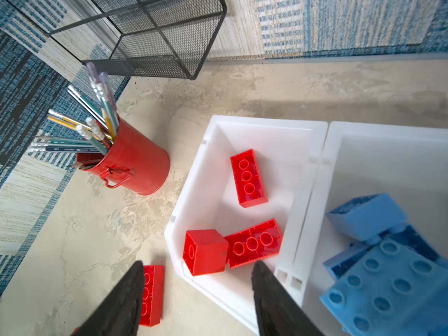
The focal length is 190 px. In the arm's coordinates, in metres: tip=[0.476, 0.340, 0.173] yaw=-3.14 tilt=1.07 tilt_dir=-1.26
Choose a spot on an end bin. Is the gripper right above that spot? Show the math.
End bin: at (188, 180)
Where the gripper would land: (262, 277)
Offset right in the image ≈ -0.050 m
Offset up in the image ≈ 0.089 m
Image right, in the arm's axes = (cos(yaw), sin(yaw)) = (cos(-3.14), sin(-3.14)) = (-1.000, -0.002)
Image up, in the arm's axes = (-sin(yaw), cos(yaw)) = (0.002, -1.000)
Move = offset right × image right + offset up × image up = -0.050 × (-1.000, -0.002) + 0.089 × (0.002, -1.000) = (0.050, -0.089) m
Goal = tip + move = (0.476, 0.340) + (0.050, -0.089) = (0.526, 0.251) m
Length of the move = √(0.050² + (-0.089)²) = 0.102 m
Lined up (within 0.02 m)? 0.102 ≥ 0.02, so no
